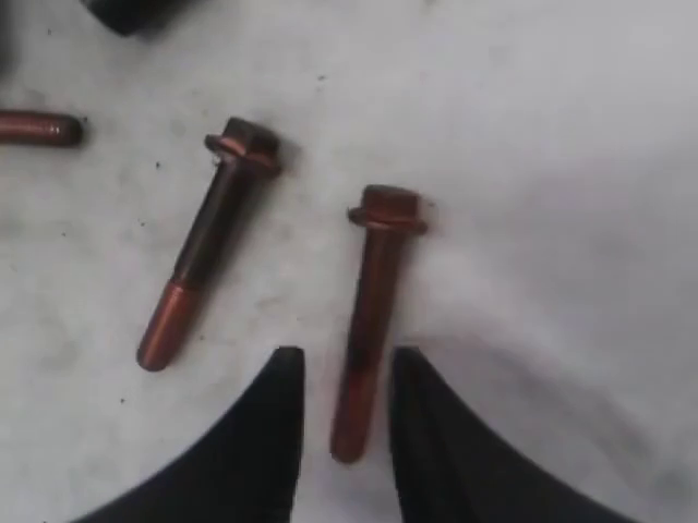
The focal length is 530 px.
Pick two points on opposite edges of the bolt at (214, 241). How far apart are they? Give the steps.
Real span ≈ 6.8 cm
Edges: (181, 346), (252, 123)
Span in the image = √((252 − 181)² + (346 − 123)²) = 234 px
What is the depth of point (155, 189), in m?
0.155
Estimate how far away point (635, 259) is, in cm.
13.7
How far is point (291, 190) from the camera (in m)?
0.149
